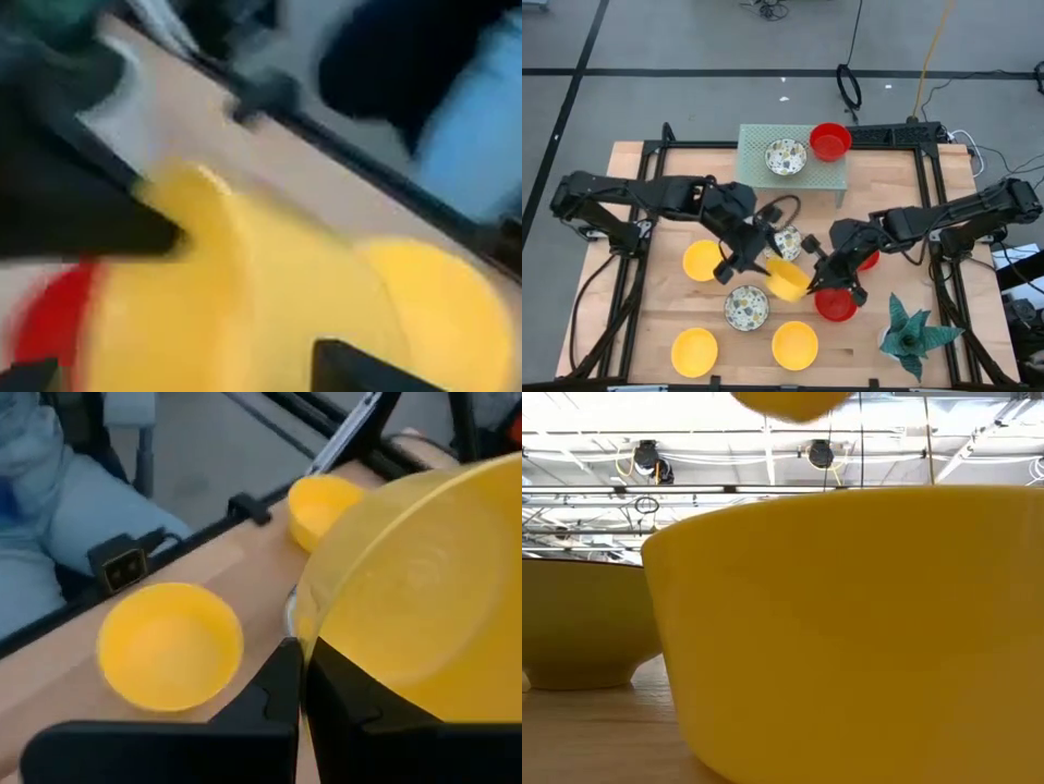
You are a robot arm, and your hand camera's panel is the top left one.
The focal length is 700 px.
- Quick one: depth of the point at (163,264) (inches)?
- 8.3in
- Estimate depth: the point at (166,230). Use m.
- 0.198m
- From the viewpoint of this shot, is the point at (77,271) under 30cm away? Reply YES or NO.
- NO
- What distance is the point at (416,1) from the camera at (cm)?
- 78.1cm
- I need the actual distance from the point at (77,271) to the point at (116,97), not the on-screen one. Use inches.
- 5.0in
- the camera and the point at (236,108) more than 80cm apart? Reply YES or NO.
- NO
